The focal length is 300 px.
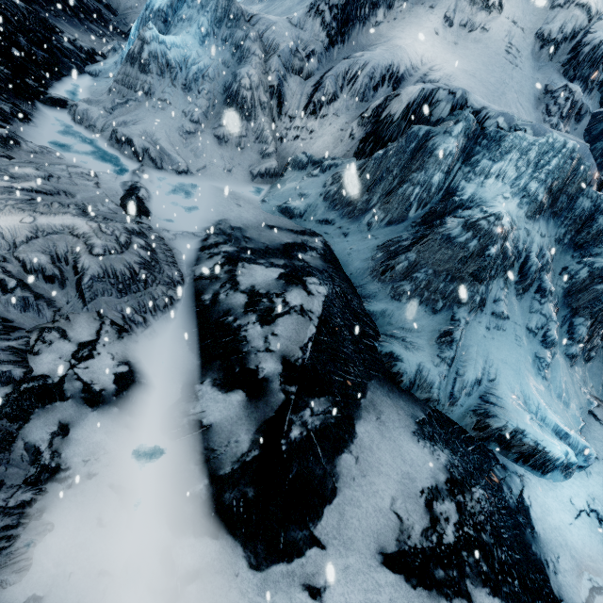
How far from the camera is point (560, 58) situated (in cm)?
1589

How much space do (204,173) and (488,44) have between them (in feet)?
53.2

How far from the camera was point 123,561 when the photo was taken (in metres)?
3.87

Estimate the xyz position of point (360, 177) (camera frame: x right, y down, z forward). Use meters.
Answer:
(1.99, -4.18, 10.17)

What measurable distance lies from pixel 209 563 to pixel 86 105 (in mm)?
13274

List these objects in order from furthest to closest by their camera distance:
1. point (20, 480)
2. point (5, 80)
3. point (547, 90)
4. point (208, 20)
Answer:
point (547, 90) → point (208, 20) → point (5, 80) → point (20, 480)

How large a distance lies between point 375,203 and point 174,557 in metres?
9.83

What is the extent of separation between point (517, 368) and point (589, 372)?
3729 mm

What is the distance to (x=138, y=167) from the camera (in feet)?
31.9

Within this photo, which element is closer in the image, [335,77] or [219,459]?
[219,459]

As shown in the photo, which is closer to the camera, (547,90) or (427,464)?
(427,464)

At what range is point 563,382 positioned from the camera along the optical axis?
8.37 m

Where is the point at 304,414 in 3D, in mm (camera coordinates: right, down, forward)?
(56, 1928, 5164)

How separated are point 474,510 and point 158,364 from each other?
238 inches

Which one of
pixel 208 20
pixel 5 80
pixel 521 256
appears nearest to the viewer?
pixel 521 256

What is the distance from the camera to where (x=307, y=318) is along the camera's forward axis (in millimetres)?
6121

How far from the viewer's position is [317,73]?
1238 cm

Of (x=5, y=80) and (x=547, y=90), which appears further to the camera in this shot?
(x=547, y=90)

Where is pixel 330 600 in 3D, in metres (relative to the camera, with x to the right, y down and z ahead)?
(0.37, 3.89, 3.92)

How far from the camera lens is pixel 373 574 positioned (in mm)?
4195

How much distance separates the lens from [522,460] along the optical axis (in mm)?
6594

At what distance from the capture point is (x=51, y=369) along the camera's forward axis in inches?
178

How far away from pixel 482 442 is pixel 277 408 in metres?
4.94
